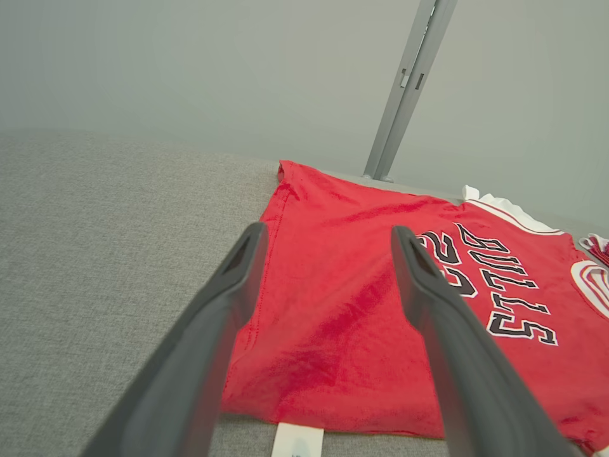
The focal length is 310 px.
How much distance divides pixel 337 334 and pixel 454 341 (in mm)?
138

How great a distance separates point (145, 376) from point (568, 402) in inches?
9.81

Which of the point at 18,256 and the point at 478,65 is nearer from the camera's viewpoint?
the point at 18,256

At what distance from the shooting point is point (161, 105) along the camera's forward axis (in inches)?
24.08

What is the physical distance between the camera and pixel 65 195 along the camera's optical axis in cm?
26.9

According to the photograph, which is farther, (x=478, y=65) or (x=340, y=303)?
(x=478, y=65)

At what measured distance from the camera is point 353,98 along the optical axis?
2.105 feet

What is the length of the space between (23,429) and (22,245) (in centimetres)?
12.9

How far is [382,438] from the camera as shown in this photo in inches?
6.75

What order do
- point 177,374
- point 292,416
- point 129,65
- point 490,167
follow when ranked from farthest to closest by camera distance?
point 490,167, point 129,65, point 292,416, point 177,374

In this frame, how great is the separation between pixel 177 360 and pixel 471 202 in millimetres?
418

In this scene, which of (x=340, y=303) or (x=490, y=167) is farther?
(x=490, y=167)

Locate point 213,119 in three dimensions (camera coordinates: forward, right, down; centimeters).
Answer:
(64.0, -18.6, -22.5)

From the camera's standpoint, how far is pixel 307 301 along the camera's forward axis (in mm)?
216

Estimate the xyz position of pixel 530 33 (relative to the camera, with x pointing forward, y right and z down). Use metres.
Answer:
(0.577, 0.455, -0.394)

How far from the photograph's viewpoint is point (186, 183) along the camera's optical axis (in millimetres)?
322

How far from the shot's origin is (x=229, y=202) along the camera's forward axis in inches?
12.18

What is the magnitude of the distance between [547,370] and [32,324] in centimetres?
33.3

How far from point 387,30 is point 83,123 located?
0.619 meters

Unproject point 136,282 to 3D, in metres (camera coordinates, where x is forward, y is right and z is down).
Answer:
(0.214, -0.112, 0.036)

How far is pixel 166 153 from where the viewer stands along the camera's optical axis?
0.369 m

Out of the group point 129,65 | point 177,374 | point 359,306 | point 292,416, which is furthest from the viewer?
point 129,65

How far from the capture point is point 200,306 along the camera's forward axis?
76 millimetres
